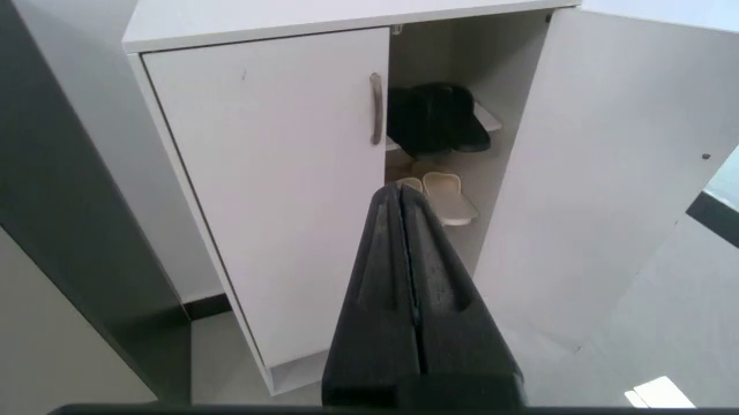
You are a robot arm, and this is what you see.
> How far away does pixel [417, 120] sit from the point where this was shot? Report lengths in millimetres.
~651 millimetres.
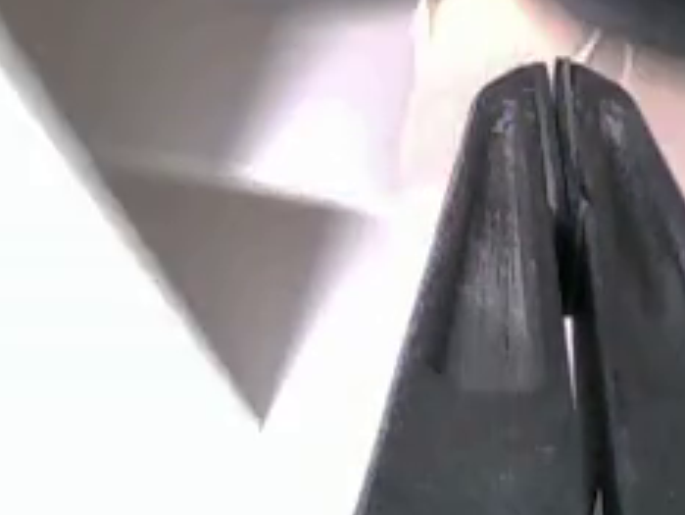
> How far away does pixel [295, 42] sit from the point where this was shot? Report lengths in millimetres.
~515 millimetres.
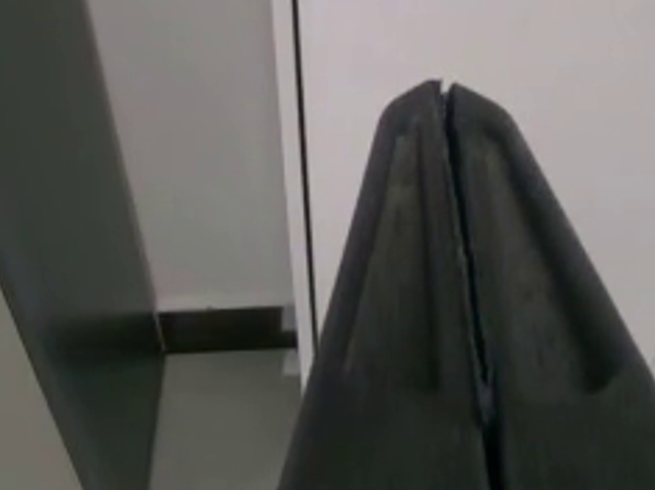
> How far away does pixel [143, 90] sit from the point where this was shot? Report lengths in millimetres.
~874 millimetres.
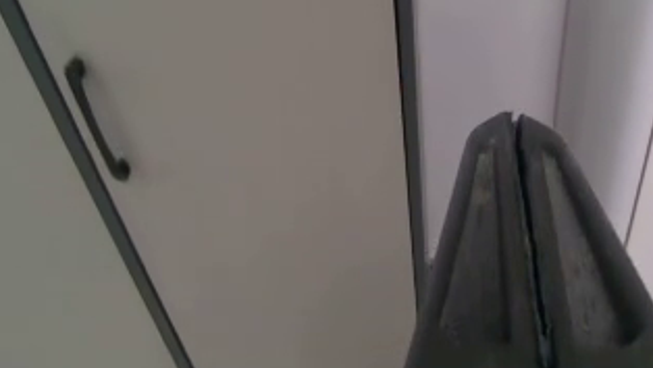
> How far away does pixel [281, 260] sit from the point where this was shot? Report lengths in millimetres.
~655 millimetres.
